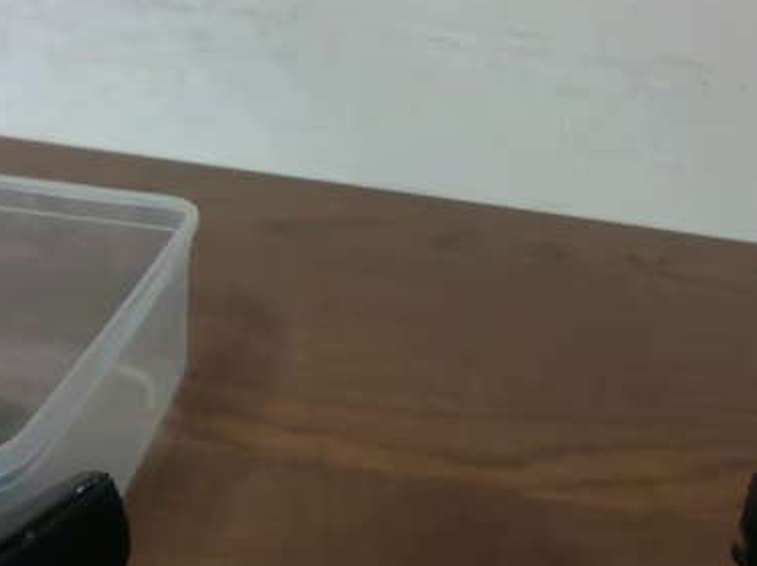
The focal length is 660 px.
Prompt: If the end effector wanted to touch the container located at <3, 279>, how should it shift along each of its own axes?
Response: left by 22.6 centimeters, down by 7.2 centimeters and forward by 24.6 centimeters

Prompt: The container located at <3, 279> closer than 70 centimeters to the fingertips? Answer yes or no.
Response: yes

